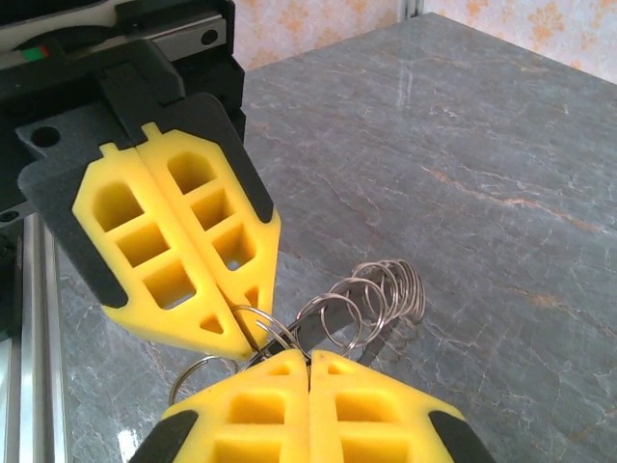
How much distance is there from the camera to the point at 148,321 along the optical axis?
9.4cm

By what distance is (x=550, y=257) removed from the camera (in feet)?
1.067

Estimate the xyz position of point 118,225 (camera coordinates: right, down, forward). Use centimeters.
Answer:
(-5.3, -0.1, 10.2)

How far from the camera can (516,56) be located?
57.5cm

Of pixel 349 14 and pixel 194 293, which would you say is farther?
pixel 349 14

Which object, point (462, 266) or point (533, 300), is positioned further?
point (462, 266)

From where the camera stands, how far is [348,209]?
387mm

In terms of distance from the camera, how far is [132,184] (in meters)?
0.096

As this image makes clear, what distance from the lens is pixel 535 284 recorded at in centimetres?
30.9

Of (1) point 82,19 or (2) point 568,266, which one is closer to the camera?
(1) point 82,19

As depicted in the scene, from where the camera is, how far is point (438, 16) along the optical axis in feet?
2.318

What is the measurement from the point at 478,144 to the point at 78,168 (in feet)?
1.432

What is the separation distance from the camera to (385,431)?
0.191ft

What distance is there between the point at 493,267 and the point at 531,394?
106mm

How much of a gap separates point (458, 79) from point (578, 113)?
0.529 ft

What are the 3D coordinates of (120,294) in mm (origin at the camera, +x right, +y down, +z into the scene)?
(-47, 16, 92)

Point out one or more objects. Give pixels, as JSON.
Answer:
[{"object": "dark key blade", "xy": [314, 329]}]

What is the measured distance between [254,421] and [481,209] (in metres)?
0.350
